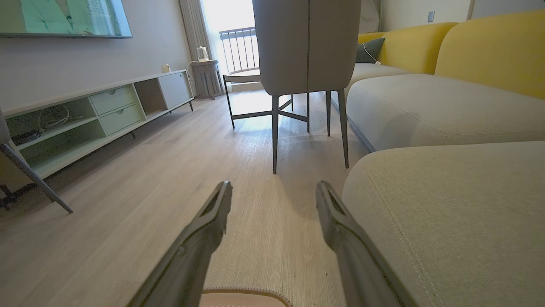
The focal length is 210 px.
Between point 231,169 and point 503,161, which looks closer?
point 503,161

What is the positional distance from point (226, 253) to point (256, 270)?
133 mm

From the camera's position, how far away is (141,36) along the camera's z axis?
99.33 inches

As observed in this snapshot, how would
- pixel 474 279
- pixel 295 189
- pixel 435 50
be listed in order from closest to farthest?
pixel 474 279, pixel 295 189, pixel 435 50

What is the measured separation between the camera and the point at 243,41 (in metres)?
3.72

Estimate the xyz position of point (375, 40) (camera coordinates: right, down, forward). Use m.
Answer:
(1.105, -1.198, 2.203)

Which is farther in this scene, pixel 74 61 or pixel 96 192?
pixel 74 61

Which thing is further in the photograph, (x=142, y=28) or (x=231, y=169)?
(x=142, y=28)

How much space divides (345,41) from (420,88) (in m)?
0.44

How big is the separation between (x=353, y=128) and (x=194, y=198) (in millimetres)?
1215

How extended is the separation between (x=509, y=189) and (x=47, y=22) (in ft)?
8.42

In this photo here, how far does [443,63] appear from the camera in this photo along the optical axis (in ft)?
4.67

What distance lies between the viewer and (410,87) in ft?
3.34

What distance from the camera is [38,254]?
0.83 m

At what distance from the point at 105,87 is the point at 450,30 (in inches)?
97.86

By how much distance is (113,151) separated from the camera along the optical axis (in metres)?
1.84

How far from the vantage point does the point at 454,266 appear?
9.16 inches

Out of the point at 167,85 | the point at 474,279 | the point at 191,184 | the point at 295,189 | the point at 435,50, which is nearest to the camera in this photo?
the point at 474,279

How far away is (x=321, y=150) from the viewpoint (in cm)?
132.8

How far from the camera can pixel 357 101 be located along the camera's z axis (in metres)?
1.34

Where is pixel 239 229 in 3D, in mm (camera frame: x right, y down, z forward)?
(-121, 295, 812)

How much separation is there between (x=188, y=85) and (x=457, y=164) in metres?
2.95

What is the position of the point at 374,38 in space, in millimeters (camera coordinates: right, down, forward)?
(1152, -1284, 2326)
